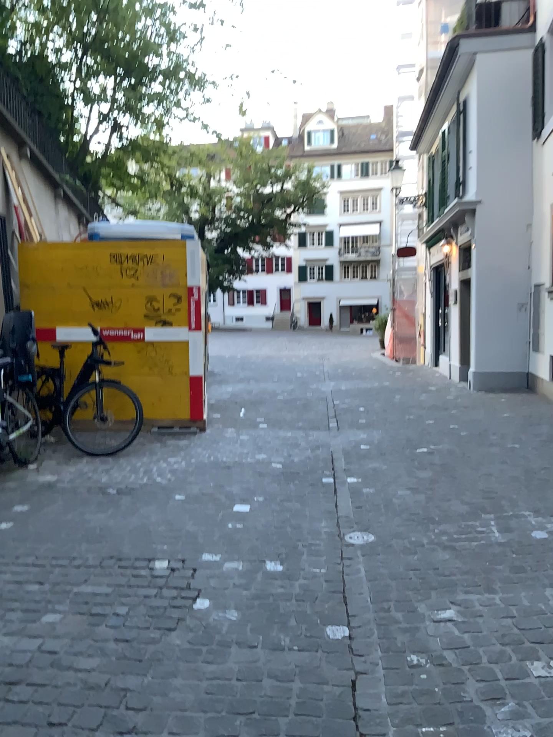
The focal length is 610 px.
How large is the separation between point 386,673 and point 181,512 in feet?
6.36

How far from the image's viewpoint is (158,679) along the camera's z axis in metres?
2.15

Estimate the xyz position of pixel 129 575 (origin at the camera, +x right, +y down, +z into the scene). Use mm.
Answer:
(-702, 1038, 2947)

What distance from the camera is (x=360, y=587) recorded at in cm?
284

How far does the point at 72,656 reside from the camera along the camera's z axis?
227cm

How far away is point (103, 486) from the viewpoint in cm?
436

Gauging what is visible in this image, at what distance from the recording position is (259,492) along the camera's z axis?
4.28 metres

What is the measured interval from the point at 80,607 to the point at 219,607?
0.59 meters

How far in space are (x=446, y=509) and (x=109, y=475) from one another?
2.48 meters

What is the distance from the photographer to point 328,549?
328 centimetres

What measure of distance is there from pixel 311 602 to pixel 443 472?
2191 mm

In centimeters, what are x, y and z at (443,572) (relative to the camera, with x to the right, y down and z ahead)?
(81, 102, 293)

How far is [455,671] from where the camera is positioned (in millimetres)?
2164

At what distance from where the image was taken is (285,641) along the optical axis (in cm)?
239

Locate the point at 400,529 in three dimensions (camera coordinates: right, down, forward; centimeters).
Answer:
(72, 98, 353)

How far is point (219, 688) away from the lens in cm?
210
